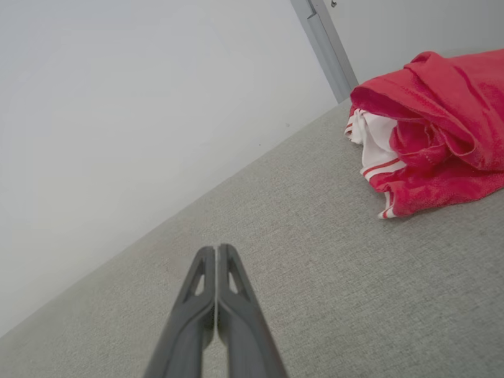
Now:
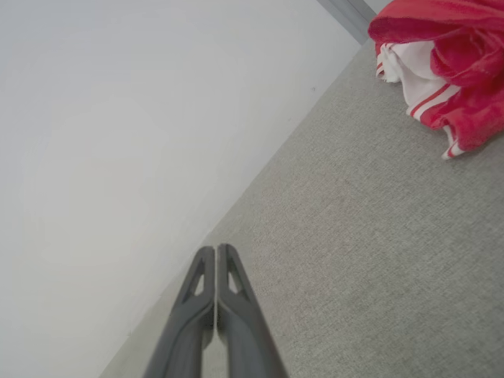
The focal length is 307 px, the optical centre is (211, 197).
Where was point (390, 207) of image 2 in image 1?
[326, 245]
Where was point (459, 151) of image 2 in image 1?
[391, 214]
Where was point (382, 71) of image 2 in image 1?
[349, 131]
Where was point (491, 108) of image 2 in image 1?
[424, 189]
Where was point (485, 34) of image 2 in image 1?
[436, 129]
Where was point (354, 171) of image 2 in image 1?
[304, 207]
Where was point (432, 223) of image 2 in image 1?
[356, 266]
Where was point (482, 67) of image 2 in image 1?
[427, 155]
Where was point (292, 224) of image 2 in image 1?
[239, 238]
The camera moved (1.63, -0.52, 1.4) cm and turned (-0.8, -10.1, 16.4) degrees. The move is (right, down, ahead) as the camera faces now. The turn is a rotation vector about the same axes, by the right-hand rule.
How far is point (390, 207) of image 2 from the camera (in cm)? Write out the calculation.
Same point in image 1: (326, 245)
Lens distortion: small
Without the rotation = (326, 245) rotated by (0.8, 10.1, -16.4) degrees = (401, 199)
Disparity in x = 401 - 390 = 11 px
Pixels from centre = 401 - 211 = 190 px
Depth = (focal length · move right - pixels from centre · move ahead) / disparity = (307 · 1.63 - 190 · 1.4) / 11 = (500.41 - 266) / 11 = 234.41 / 11 = 21.3 cm
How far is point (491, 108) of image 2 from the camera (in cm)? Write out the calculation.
Same point in image 1: (424, 189)
Lens distortion: too large to triangulate
Depth by eye ≈ 16.6 cm
